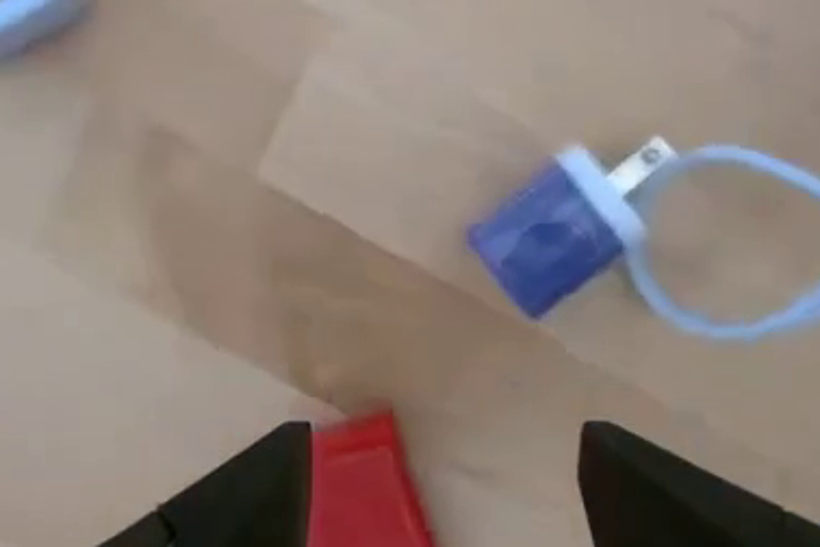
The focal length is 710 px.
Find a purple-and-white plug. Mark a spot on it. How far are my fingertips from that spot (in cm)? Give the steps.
Where the fingertips would meet: at (458, 452), depth ≈ 10.9 cm
Purple-and-white plug: at (562, 226), depth ≈ 15.8 cm
Forward = object depth − fingertip depth = 15.8 − 10.9 = 4.9 cm
Right of the fingertips ≈ 2.8 cm
Down from the fingertips ≈ -4.2 cm
Total distance = √(forward² + right² + down²) = √(4.9² + 2.8² + (-4.2)²) = 7.0 cm
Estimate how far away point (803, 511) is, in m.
0.196
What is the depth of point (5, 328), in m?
0.201
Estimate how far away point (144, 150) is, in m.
0.188
